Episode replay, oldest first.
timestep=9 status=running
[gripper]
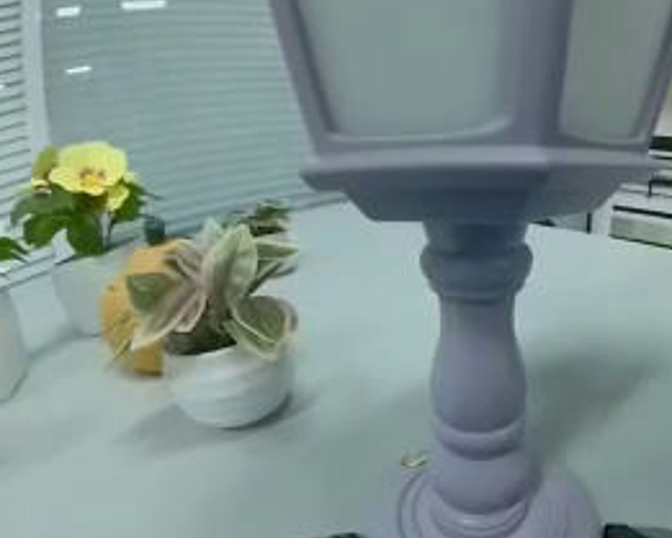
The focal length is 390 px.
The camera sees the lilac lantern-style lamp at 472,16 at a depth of 4 cm.
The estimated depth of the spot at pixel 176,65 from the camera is 75 cm.
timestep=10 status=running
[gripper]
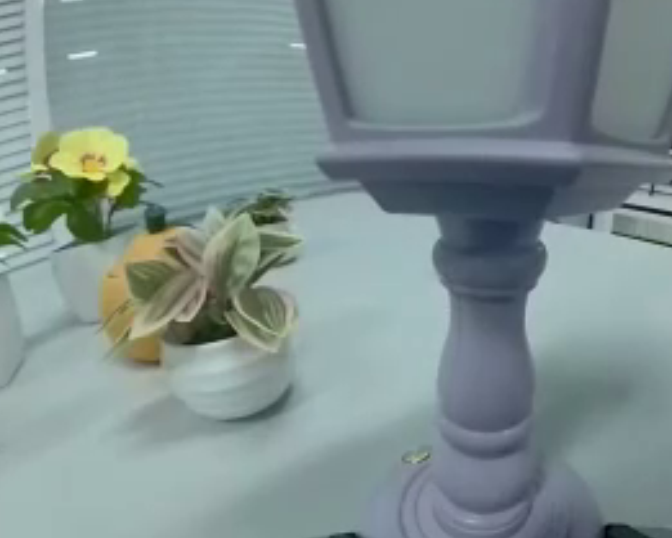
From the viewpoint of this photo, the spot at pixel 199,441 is 17 cm away.
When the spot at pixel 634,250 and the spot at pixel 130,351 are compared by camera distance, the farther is the spot at pixel 634,250.
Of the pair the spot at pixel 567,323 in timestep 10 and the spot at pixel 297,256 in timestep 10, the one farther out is the spot at pixel 297,256 in timestep 10.
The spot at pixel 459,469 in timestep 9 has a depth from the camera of 8 cm.
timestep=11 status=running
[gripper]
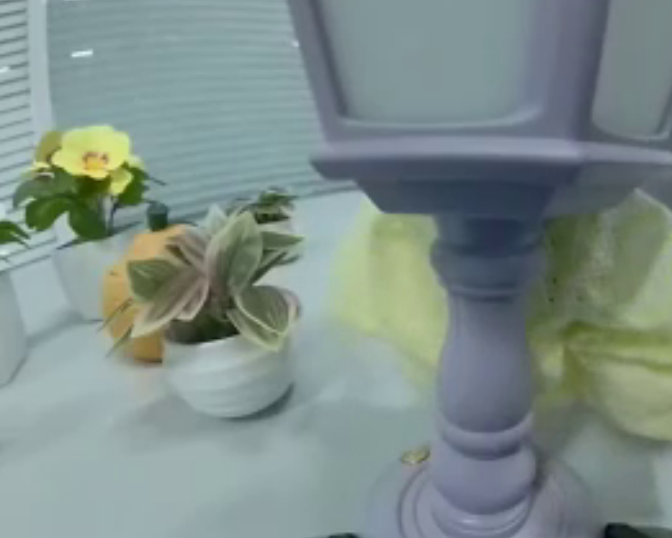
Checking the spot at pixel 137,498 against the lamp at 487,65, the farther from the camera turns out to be the spot at pixel 137,498.
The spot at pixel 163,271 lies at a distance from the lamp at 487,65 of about 15 cm.
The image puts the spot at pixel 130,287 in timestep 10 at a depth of 15 cm.
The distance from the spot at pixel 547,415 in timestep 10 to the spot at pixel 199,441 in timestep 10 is 16 cm.
